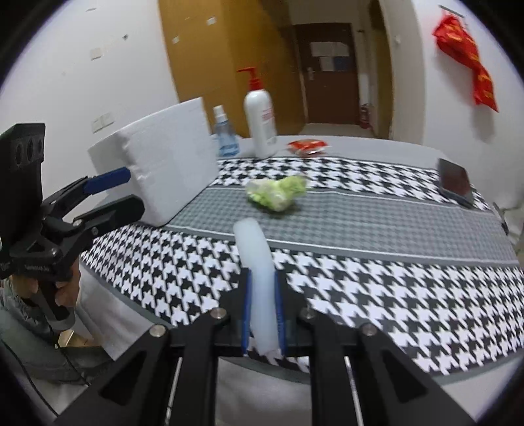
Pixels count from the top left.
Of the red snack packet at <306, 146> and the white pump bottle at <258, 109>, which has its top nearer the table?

The red snack packet

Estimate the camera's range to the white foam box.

Approx. 26.6 cm

